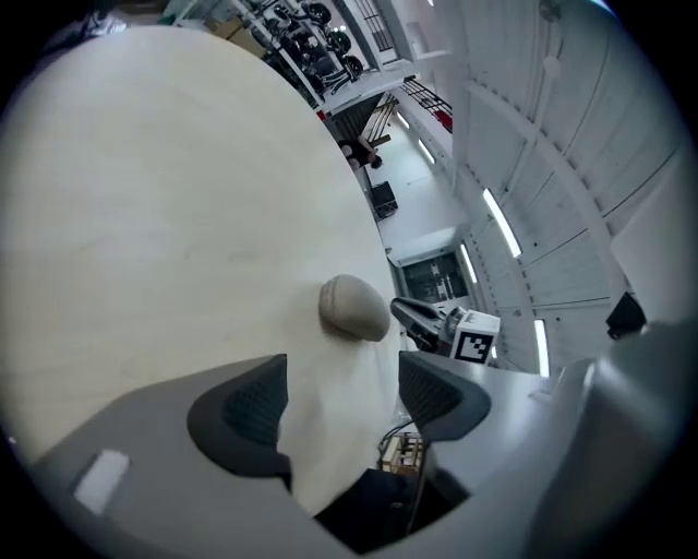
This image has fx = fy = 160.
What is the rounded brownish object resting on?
It is resting on the pale tabletop.
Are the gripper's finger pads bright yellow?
No, they are dark grey or black.
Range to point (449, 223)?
13.6 feet
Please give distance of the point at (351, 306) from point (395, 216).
17.5 feet
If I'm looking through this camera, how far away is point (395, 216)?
16.2 feet
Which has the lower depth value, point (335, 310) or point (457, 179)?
point (335, 310)
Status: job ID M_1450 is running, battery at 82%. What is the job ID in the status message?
M_1450
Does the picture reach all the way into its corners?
No, the corners are dark because of the wide, fisheye-like view.
